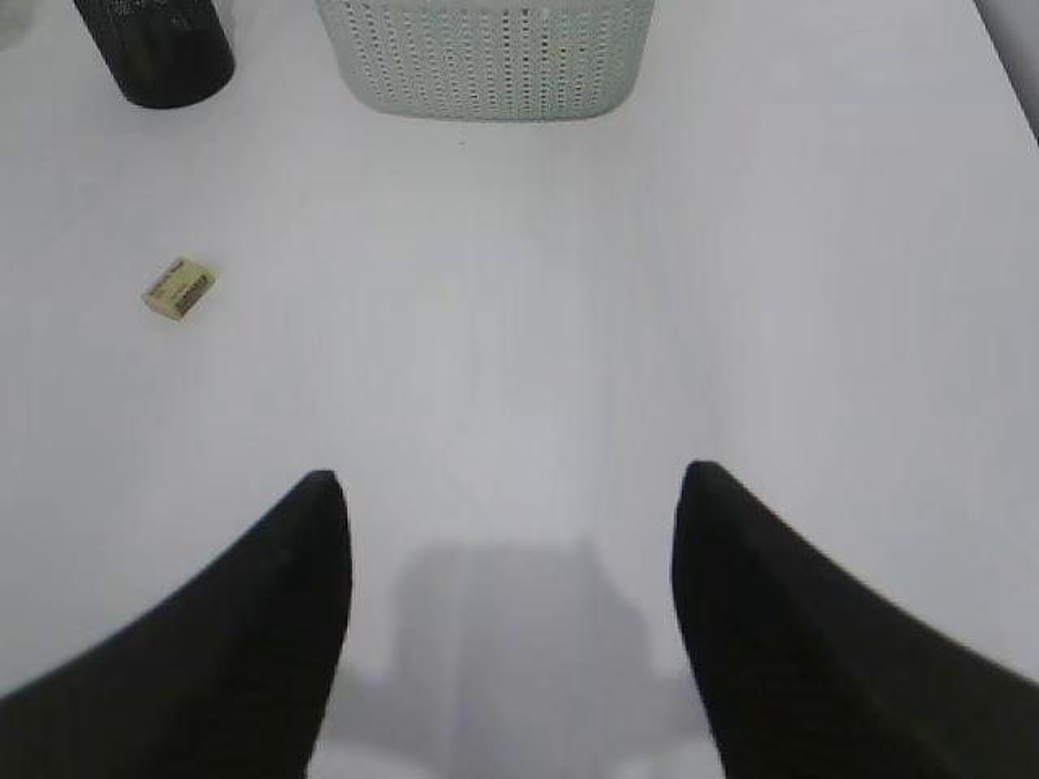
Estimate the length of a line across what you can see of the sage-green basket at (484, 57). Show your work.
True span ≈ 18.6 cm
Edges: (338, 61), (640, 61)
Span in pixels = 640 - 338 = 302 px
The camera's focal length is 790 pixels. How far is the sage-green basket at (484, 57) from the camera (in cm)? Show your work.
Distance from the camera = focal length · true span / span in pixels = 790 · 18.6 / 302 = 48.7 cm
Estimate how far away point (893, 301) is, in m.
0.414
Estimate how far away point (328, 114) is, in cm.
52.2
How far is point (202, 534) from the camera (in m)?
0.360
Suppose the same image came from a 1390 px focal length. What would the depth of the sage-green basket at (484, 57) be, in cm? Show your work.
Distance from the camera = focal length · true span / span in pixels = 1390 · 18.6 / 302 = 85.6 cm
